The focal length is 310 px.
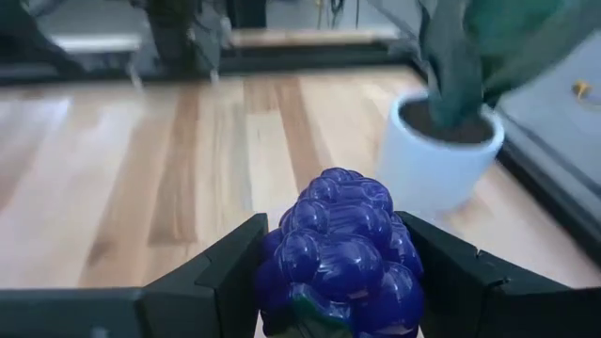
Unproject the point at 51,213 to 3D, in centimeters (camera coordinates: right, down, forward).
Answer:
(-21.9, 3.9, 26.6)

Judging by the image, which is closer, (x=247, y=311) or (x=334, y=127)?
(x=247, y=311)

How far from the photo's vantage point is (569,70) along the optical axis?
8.539 feet

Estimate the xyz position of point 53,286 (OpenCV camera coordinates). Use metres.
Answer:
(-0.179, 0.085, 0.219)

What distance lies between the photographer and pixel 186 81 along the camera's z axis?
44.3cm

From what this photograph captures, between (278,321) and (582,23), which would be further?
(582,23)

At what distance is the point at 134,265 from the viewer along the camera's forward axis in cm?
23.3

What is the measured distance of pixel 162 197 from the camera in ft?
0.93

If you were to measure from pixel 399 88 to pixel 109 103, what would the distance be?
39.9cm

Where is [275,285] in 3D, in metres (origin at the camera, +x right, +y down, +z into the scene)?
(-0.006, 0.028, 0.073)

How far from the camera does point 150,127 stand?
0.36 metres

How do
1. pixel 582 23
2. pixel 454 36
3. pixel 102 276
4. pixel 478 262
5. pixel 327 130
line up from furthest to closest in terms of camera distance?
1. pixel 327 130
2. pixel 102 276
3. pixel 454 36
4. pixel 582 23
5. pixel 478 262

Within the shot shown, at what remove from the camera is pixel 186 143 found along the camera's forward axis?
343 millimetres

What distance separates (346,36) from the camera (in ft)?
1.81

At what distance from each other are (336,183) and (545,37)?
0.16 m

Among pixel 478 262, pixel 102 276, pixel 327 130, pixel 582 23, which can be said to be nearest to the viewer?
pixel 478 262

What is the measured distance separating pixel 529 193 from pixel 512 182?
20 mm

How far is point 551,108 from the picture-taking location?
2150 millimetres

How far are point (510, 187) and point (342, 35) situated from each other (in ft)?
1.25

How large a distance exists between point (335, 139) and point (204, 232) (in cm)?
17.9

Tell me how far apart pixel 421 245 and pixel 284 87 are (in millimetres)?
387

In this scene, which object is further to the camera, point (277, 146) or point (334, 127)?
point (334, 127)

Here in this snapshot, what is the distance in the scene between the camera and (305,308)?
0.07 meters
